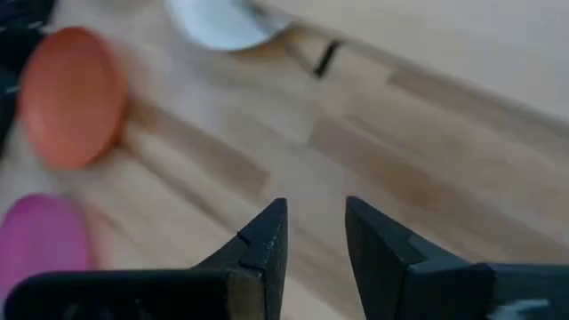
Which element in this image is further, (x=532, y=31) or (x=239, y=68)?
(x=239, y=68)

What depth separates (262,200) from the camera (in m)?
0.33

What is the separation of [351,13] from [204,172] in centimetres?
26.1

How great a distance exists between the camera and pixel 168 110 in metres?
0.38

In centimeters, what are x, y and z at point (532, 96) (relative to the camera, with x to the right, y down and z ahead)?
(10.5, -2.8, 12.4)

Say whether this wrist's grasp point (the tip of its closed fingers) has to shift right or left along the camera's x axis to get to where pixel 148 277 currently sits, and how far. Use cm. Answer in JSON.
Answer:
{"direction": "left", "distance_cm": 2.8}

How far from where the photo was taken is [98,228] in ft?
1.35

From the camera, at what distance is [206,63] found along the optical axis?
359 millimetres

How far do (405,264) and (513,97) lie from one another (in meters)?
0.11

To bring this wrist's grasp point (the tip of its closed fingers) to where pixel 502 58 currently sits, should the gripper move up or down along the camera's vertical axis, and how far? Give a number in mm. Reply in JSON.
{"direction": "up", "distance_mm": 65}

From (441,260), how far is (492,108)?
0.833 feet

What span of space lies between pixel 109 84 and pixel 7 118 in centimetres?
22.6

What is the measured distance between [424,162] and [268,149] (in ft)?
0.53

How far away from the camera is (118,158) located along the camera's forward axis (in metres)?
0.40

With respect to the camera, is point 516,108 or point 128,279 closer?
point 128,279

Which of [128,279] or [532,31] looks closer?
[128,279]

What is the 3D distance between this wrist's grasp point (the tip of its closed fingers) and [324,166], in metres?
0.20

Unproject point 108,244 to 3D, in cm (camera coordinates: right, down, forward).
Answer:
(-25.6, 11.9, 40.5)

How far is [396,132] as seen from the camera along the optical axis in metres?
0.28

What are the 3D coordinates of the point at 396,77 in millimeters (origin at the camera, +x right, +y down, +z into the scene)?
(105, -82, 284)

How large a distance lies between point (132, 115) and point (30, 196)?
21.0 centimetres

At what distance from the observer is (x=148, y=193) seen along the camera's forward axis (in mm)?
383

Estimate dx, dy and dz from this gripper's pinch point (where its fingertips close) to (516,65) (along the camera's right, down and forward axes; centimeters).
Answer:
(9.0, -6.1, 1.7)

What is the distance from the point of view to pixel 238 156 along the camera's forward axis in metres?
0.34

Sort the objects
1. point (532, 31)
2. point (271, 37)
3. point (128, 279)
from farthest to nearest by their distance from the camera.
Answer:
point (271, 37)
point (532, 31)
point (128, 279)

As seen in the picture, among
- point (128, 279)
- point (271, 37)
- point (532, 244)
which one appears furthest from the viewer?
point (271, 37)

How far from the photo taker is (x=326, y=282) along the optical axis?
0.30 meters
